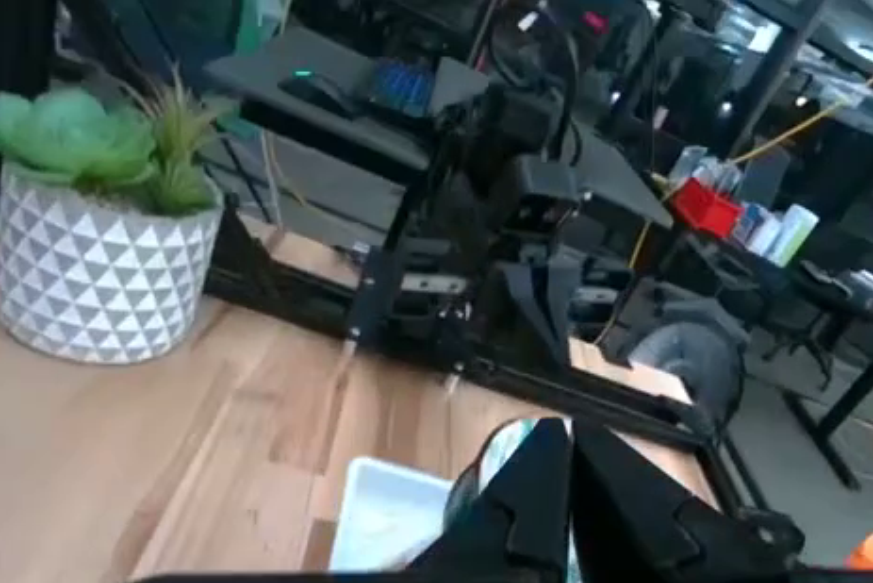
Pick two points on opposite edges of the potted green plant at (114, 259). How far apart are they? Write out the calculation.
Physical size ~ 18.5 cm
Edges: (100, 102), (124, 363)
Apparent size = sqrt((124 - 100)**2 + (363 - 102)**2) = 262 px
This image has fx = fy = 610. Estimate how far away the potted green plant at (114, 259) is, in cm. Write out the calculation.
Depth = focal length * physical size / apparent size = 610 * 18.5 / 262 = 43.1 cm
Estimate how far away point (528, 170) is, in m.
0.398
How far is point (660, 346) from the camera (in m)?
2.181
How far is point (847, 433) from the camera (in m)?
3.531
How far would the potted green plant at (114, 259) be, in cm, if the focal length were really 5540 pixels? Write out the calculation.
Depth = focal length * physical size / apparent size = 5540 * 18.5 / 262 = 391.2 cm
